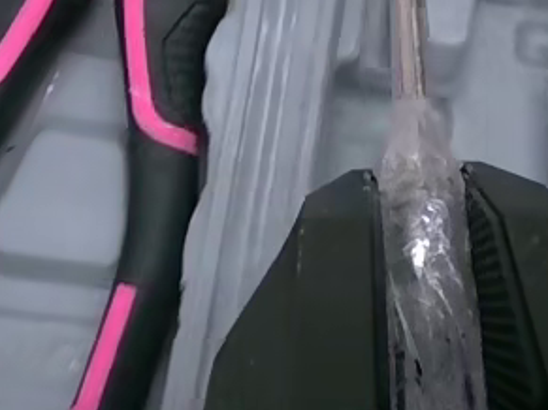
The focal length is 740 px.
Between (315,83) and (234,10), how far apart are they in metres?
0.023

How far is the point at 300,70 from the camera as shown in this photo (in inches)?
5.88

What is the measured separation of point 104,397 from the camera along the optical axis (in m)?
0.142

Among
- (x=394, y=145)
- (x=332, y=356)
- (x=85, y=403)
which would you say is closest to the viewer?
(x=332, y=356)

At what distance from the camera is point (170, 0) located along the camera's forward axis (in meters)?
0.148

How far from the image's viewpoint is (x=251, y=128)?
0.484 feet

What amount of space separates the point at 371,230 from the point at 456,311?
1.5 centimetres

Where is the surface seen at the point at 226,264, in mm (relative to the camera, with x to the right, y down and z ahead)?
(-9, 11, 145)

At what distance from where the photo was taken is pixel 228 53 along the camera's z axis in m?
0.149

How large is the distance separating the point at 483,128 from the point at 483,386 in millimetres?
84

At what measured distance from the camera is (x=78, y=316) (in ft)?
0.497

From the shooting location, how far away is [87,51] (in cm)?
16.0

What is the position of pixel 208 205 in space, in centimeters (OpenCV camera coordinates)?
(-1.2, 0.0, 14.6)

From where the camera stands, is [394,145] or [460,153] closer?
[394,145]

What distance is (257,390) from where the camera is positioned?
0.064 m

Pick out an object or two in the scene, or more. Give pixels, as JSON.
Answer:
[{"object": "clear-handled screwdriver", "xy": [409, 81]}]

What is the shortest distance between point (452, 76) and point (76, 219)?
82 millimetres
